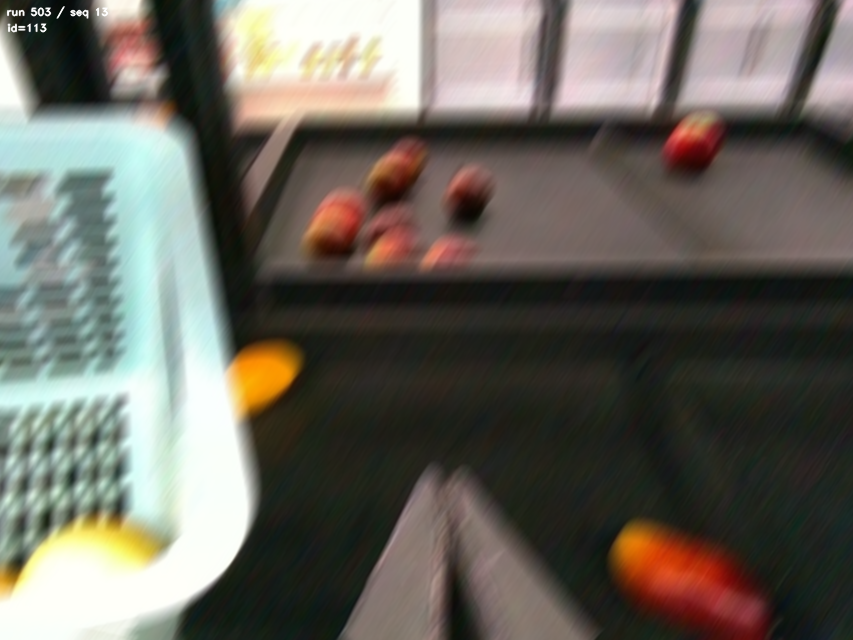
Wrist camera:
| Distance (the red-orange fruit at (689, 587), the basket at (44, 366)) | 500 mm |
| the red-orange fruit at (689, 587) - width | 66 mm |
